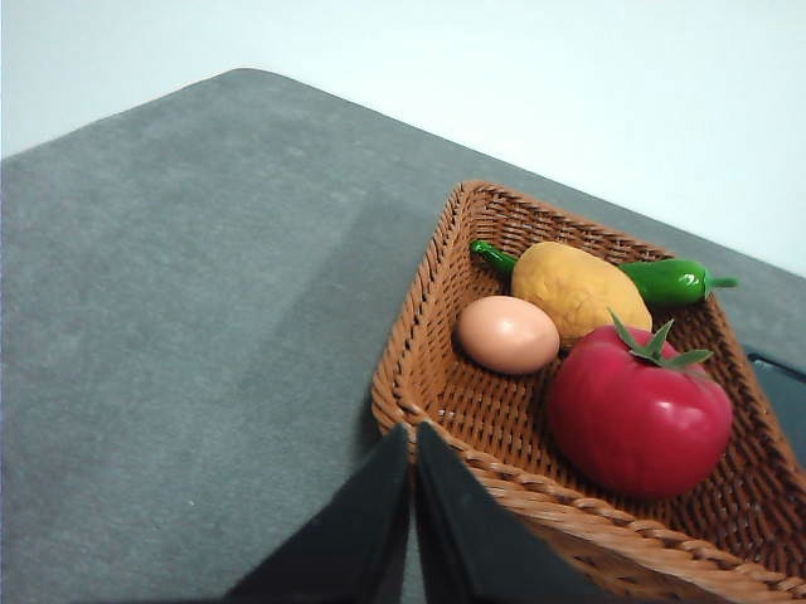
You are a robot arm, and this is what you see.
how far away is the point at 579,291 from the camera in this shot
Report lengths in mm.
~343 mm.
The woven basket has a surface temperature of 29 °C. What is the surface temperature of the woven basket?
29 °C
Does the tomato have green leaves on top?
Yes, it does.
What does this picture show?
A brown woven basket on a grey surface holds a red tomato, an egg, a yellowish potato-like item and green pepper-like items, with dark gripper fingers at the bottom edge.
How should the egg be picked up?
Grip it gently around its sides, using only light force in case it is fragile.
